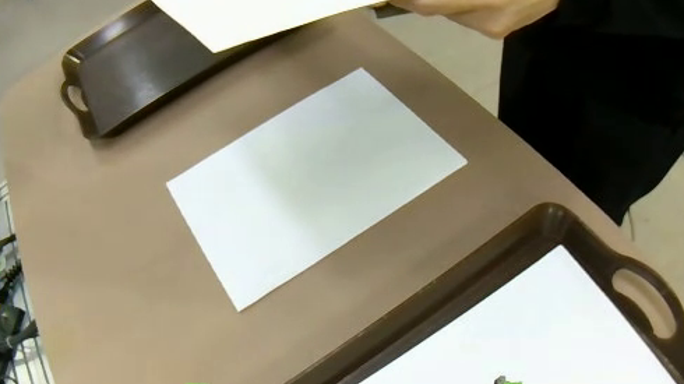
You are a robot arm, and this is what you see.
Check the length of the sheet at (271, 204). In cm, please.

roughly 29.4 centimeters

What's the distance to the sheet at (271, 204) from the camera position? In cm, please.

roughly 55.6 centimeters

